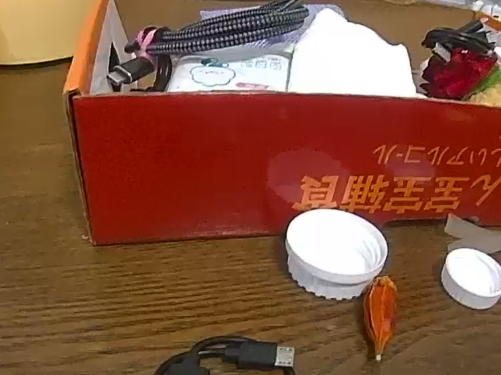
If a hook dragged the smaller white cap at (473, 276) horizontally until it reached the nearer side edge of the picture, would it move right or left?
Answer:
Right.
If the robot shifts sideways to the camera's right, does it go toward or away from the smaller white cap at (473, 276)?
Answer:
Toward.
